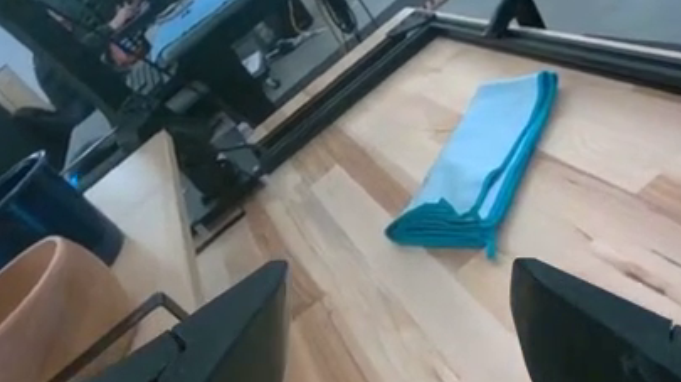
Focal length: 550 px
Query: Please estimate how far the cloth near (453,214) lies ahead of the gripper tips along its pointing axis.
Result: 30.6 centimetres
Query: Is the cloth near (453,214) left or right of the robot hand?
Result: Right
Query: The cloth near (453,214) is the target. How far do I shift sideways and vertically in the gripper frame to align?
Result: Right by 7.3 centimetres, down by 11.9 centimetres
